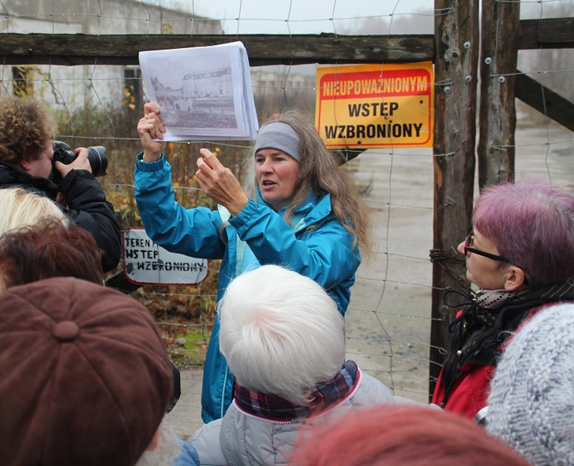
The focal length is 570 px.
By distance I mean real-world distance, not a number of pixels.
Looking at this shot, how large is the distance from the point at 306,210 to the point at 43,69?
5905 mm

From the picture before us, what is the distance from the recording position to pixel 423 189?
14.1 meters

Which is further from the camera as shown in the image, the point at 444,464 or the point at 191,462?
the point at 191,462

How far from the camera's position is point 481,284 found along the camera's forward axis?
188 centimetres

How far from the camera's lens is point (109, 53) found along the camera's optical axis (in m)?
3.00

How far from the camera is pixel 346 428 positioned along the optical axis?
2.32ft

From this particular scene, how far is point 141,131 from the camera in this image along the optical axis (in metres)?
2.30

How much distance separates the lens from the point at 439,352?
3031 millimetres

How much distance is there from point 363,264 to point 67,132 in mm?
4165

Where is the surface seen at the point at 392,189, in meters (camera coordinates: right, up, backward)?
(2.60, 1.08, -13.91)

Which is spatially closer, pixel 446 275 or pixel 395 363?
pixel 446 275

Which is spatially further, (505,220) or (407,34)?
(407,34)

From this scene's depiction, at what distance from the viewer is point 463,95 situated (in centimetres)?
278

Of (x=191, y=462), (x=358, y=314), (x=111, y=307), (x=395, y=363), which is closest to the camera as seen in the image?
(x=111, y=307)

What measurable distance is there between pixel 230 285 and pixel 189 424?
2576 millimetres

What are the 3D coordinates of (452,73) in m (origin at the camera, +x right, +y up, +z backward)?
(0.81, 0.78, -2.78)

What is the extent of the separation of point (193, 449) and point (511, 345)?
80 centimetres

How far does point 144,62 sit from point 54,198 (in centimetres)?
75

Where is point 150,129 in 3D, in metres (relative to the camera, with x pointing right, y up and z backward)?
(-0.56, 0.42, -2.32)

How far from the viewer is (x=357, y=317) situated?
232 inches

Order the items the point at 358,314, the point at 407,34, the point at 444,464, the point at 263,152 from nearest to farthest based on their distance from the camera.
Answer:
the point at 444,464, the point at 263,152, the point at 407,34, the point at 358,314

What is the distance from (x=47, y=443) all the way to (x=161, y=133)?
168 cm

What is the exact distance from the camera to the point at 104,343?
0.91 m
